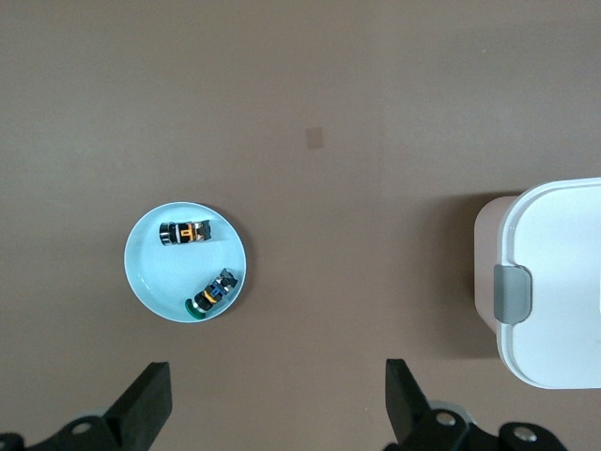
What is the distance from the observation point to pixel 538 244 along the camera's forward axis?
38.7cm

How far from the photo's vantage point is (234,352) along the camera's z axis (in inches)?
22.74

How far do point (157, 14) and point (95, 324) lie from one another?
1.574ft

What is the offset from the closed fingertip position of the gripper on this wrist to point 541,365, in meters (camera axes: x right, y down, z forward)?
(0.277, 0.091, 0.240)

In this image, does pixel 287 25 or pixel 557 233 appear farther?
pixel 287 25

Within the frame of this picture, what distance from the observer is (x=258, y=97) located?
0.523 m

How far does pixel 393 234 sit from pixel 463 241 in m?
0.104

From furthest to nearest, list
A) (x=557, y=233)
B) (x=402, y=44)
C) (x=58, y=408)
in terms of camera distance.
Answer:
(x=58, y=408), (x=402, y=44), (x=557, y=233)

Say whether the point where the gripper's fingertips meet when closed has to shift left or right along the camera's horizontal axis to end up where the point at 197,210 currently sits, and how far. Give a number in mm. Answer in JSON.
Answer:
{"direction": "left", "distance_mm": 147}

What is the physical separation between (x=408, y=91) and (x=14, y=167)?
59.9 cm

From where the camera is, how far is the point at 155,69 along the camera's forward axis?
52.3 centimetres

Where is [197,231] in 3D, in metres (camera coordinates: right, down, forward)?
(-0.151, 0.003, 0.519)

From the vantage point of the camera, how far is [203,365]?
58.2cm

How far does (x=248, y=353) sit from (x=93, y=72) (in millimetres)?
482

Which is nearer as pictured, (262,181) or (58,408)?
(262,181)

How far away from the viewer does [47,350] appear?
0.589 meters

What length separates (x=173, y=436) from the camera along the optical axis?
60.2cm

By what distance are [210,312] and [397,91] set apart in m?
0.426

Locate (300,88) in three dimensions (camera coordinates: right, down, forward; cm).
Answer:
(-0.5, -20.1, 51.9)

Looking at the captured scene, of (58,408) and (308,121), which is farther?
(58,408)

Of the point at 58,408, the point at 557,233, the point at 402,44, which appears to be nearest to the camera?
the point at 557,233

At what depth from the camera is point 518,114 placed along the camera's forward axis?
1.682ft

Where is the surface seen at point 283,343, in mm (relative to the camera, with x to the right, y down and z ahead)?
(-32, 179, 572)

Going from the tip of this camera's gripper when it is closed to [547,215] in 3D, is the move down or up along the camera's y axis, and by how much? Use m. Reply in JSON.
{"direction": "up", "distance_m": 0.077}

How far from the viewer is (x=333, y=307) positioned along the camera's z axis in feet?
1.842

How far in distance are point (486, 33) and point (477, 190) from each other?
0.710 ft

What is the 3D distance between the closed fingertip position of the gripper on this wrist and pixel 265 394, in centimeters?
47.0
